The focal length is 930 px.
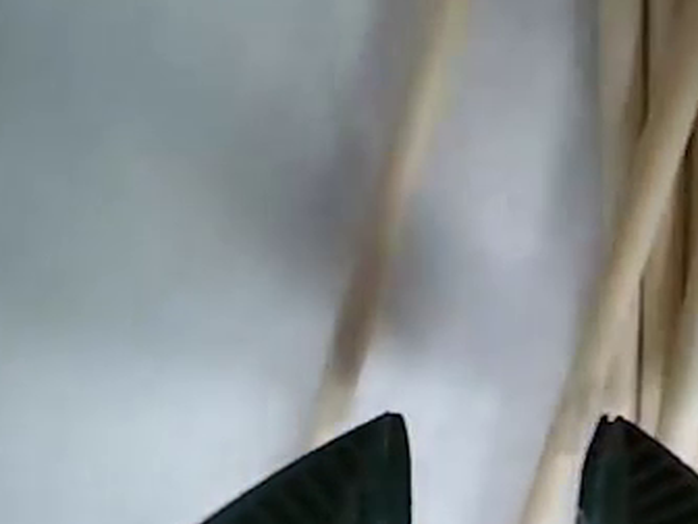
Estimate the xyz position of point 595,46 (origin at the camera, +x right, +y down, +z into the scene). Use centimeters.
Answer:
(3.2, -2.8, 12.2)

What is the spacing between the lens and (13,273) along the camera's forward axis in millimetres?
136

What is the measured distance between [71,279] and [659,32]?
0.285 feet

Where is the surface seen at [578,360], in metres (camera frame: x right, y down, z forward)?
(0.033, 0.014, 0.134)

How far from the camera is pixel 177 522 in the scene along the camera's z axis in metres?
0.146

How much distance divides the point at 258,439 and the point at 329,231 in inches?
1.34

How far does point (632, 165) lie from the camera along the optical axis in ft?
0.411

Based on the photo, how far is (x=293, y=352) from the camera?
0.450 ft

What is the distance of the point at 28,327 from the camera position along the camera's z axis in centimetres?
13.9

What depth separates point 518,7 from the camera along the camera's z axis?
0.121m

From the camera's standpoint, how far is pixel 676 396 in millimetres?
133

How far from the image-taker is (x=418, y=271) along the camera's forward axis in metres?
0.132

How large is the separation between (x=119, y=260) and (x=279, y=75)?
0.034 metres

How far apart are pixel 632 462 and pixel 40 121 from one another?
8.9cm

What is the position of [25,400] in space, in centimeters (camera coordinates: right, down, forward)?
(-4.6, 2.0, 14.2)

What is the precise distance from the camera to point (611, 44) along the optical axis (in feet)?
0.397
